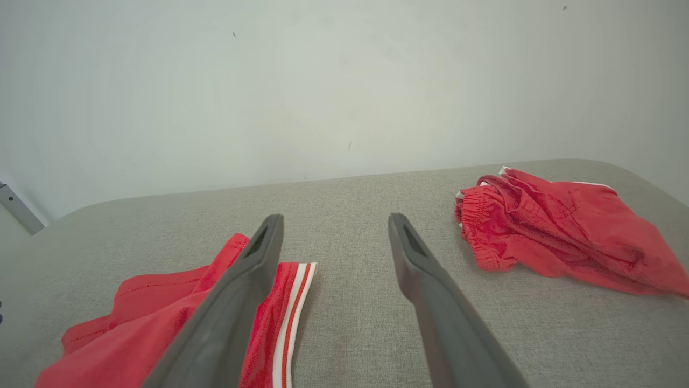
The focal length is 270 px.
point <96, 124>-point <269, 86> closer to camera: point <269, 86>
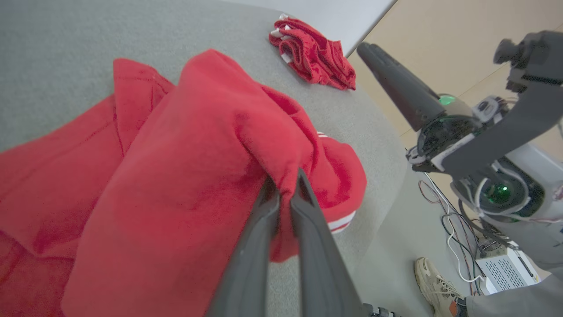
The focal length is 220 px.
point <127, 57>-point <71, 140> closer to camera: point <71, 140>
